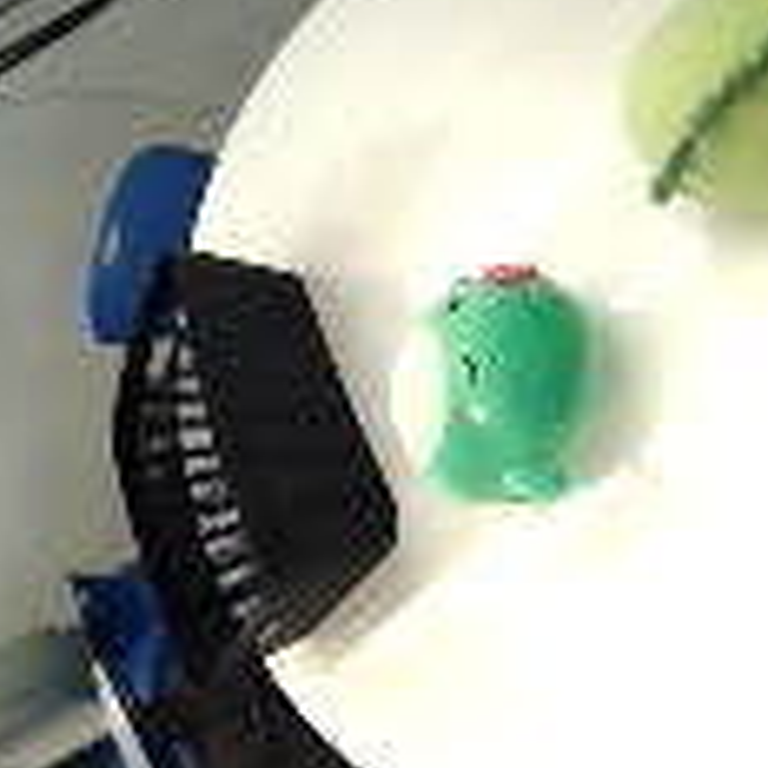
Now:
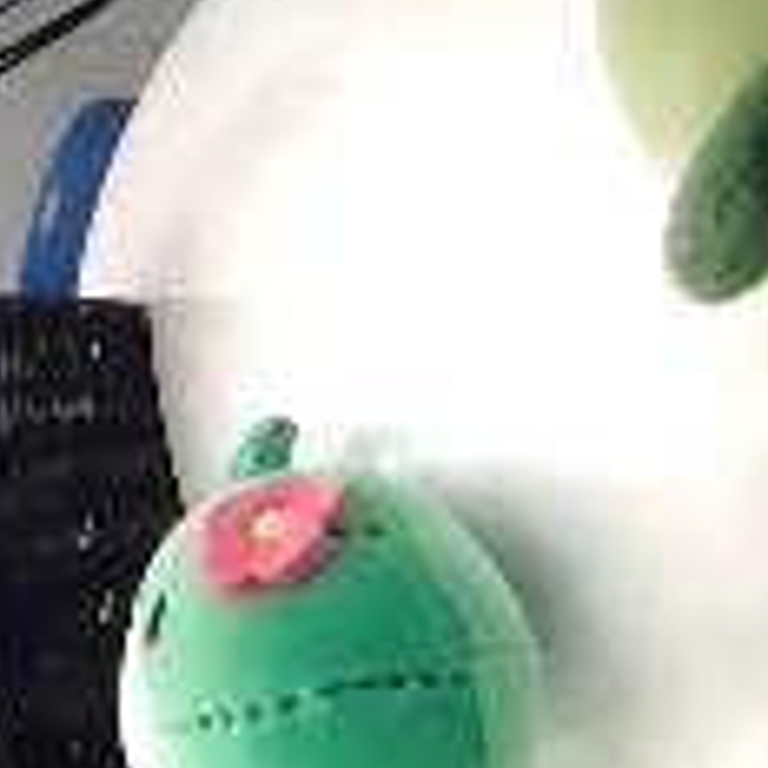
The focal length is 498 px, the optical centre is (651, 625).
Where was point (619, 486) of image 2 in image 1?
[626, 284]
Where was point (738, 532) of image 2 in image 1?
[673, 288]
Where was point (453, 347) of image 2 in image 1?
[550, 249]
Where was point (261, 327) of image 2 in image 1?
[426, 262]
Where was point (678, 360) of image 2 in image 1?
[643, 235]
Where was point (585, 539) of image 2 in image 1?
[614, 309]
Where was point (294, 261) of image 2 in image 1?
[449, 226]
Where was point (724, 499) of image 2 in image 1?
[666, 278]
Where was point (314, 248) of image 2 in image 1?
[463, 219]
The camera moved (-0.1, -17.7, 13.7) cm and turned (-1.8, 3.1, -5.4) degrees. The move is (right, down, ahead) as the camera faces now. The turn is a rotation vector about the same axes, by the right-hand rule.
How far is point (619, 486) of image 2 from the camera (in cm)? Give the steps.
In image 1: (626, 284)
Lens distortion: too large to triangulate
Estimated depth ≈ 11.5 cm
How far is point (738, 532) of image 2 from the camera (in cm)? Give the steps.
In image 1: (673, 288)
Lens distortion: too large to triangulate
Estimated depth ≈ 10.8 cm
